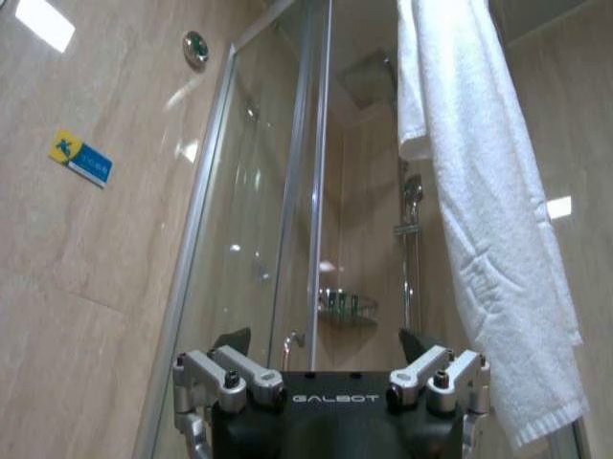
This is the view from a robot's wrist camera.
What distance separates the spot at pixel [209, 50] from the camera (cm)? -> 114cm or so.
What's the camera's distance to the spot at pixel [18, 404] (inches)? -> That's 24in.
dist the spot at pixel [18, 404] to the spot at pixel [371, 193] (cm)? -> Straight line: 146cm.
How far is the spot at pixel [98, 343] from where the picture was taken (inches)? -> 28in.
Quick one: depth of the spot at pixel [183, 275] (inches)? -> That's 35in.
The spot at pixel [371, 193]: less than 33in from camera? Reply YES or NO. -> NO
